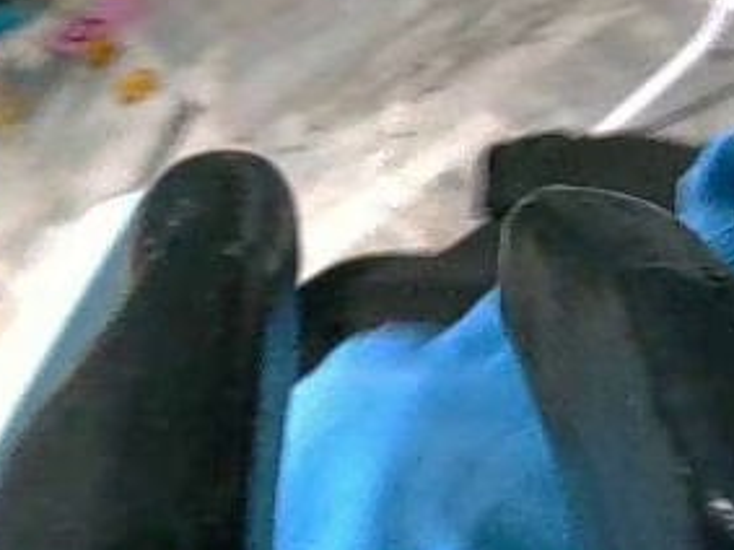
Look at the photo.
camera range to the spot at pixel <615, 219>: 89 mm
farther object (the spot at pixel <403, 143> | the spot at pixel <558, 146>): the spot at pixel <403, 143>
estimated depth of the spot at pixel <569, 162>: 381 mm
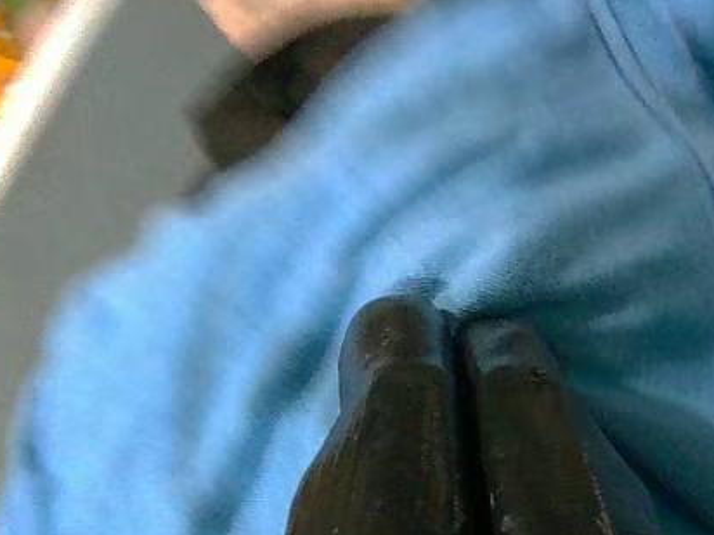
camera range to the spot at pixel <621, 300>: 100 mm
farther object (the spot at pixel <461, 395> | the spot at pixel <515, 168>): the spot at pixel <515, 168>
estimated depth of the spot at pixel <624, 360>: 98 mm
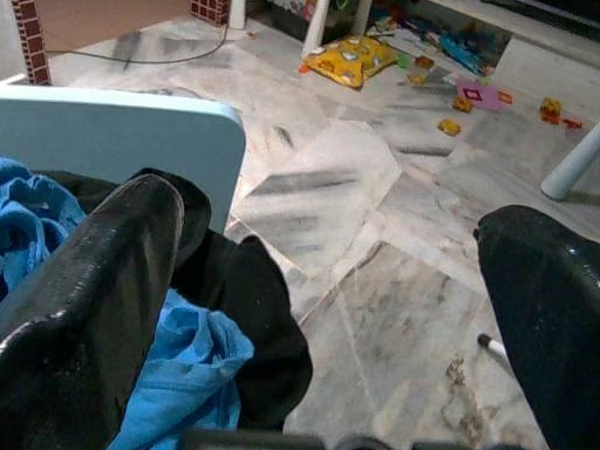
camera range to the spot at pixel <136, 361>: 78 mm
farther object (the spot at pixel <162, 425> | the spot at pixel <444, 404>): the spot at pixel <444, 404>
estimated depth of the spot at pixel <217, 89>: 1486 mm
